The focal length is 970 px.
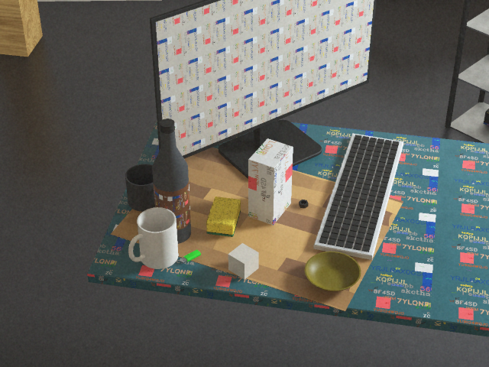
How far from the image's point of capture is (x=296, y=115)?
3.750 meters

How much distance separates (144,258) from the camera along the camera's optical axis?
207.2cm

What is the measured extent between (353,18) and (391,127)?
140.6 centimetres

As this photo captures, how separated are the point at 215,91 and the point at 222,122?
9.6cm

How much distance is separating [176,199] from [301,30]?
0.508 meters

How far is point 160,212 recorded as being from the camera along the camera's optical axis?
6.844 ft

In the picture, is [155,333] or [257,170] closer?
[257,170]

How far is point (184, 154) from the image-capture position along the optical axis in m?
2.232

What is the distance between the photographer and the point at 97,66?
13.240 feet

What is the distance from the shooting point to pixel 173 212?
208.5 cm

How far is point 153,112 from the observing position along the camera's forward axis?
12.366ft

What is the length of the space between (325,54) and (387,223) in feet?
1.457

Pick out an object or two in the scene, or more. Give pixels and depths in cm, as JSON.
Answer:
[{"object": "keyboard", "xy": [360, 196], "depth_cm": 224.3}]

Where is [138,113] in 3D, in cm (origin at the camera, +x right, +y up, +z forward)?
(-41.1, 27.1, 376.5)

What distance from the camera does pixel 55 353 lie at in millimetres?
2815

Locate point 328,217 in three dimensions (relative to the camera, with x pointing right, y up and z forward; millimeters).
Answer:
(190, -77, 2186)

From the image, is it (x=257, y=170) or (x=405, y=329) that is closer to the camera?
(x=257, y=170)

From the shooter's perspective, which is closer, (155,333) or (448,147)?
(448,147)
